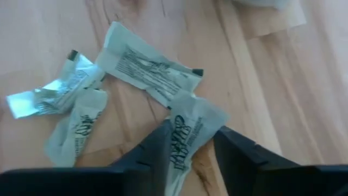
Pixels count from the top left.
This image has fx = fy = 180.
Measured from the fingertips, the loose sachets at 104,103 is 0.055 m away.
